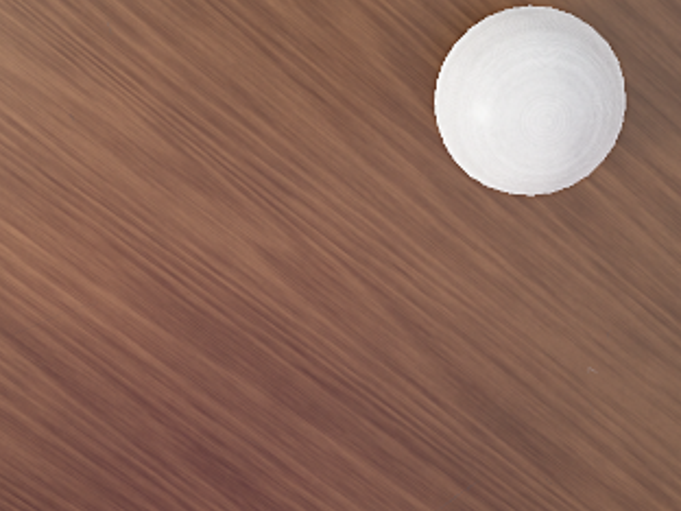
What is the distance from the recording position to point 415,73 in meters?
0.355

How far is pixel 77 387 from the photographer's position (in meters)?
0.391

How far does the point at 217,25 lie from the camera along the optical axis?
349mm

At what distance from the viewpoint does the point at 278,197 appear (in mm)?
368

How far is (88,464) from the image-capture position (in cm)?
40.2

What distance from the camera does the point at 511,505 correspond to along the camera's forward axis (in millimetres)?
409

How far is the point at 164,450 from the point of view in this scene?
1.313 ft

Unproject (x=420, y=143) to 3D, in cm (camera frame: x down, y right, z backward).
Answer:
(-3.8, 2.7, -36.2)

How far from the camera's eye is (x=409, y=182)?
1.203 feet
